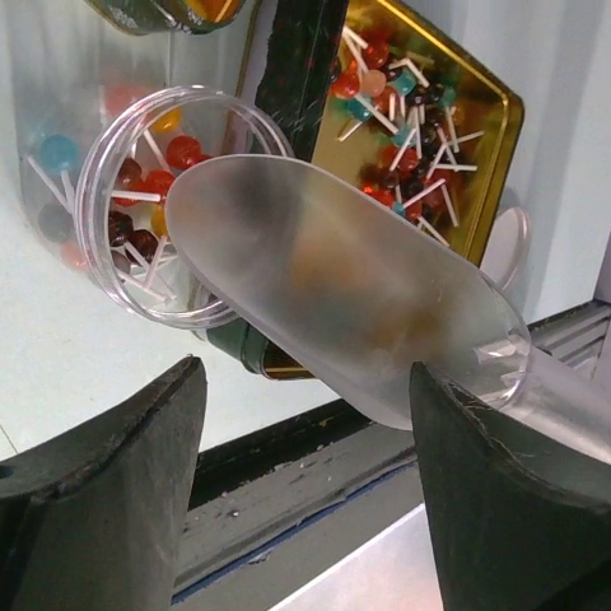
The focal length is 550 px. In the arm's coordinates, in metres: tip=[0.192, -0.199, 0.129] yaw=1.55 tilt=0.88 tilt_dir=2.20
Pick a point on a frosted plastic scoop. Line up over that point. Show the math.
Frosted plastic scoop: pixel (363, 298)
Where the gripper would land: (122, 276)
Error right in the image: about 0.027 m
Error up in the image: about 0.013 m, ignoring height (the point only appears below the landing spot because of the viewpoint)
Image right, in the arm's axes = (cos(yaw), sin(yaw)) = (cos(1.55), sin(1.55)) = (0.021, 1.000)
Image up, in the arm's axes = (-sin(yaw), cos(yaw)) = (-1.000, 0.021)
Move = error right * image right + error up * image up = 0.027 * (0.021, 1.000) + 0.013 * (-1.000, 0.021) = (-0.012, 0.027) m
New position = tip + move = (0.192, -0.199) + (-0.012, 0.027) = (0.180, -0.172) m
Length of the move = sqrt((-0.012)^2 + 0.027^2) = 0.030 m
Lined up already (within 0.02 m)? 0.030 >= 0.02, so no
